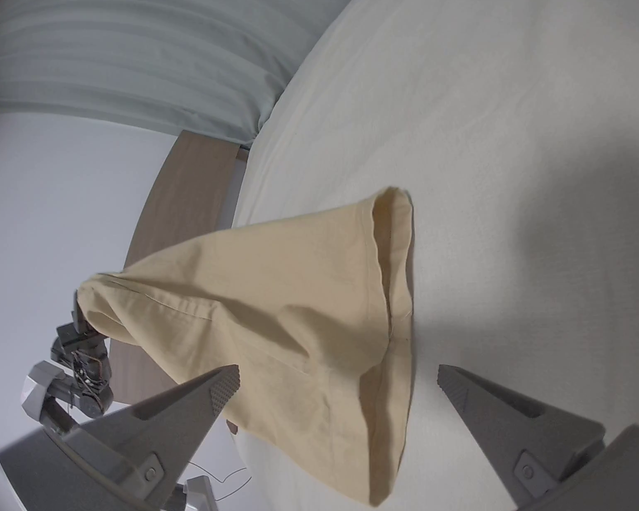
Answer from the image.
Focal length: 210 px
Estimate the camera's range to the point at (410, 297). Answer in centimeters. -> 11.9 centimeters
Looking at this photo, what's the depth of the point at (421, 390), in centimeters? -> 9.8 centimeters
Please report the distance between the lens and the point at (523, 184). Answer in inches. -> 2.8 inches
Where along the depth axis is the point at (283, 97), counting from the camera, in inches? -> 33.5 inches
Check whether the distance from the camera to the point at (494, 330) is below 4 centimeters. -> No
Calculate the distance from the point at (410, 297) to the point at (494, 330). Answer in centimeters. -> 5.2 centimeters
